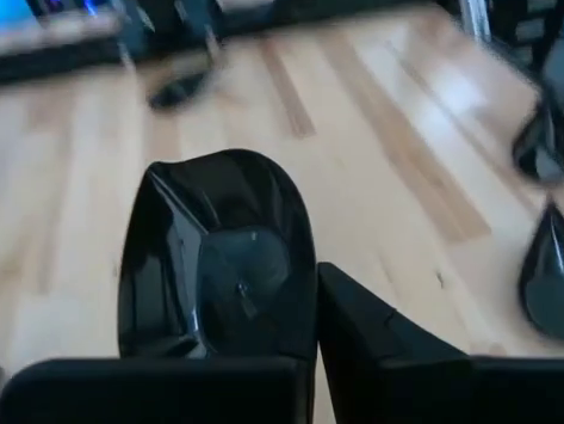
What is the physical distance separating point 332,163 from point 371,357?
0.298 m

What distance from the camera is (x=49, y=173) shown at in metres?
0.374

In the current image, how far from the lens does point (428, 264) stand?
0.895 feet

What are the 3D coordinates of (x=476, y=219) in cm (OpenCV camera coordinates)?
(14.9, 0.5, 29.5)

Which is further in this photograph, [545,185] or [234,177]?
[545,185]

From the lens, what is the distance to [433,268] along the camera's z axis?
0.270 metres

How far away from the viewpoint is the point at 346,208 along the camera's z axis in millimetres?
313

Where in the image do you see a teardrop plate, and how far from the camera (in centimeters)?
(219, 277), 12.3 centimeters

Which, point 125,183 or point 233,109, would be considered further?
point 233,109

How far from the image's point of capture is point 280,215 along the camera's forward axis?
0.399 feet

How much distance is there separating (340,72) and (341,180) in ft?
0.576

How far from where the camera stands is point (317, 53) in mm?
478

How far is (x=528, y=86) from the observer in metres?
0.398

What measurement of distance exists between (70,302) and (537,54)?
0.736 meters

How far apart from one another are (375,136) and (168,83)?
25.0cm

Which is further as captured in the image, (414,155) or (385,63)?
(385,63)

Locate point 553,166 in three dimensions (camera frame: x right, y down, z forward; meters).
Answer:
(0.221, -0.037, 0.312)

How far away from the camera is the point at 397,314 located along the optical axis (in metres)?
0.074
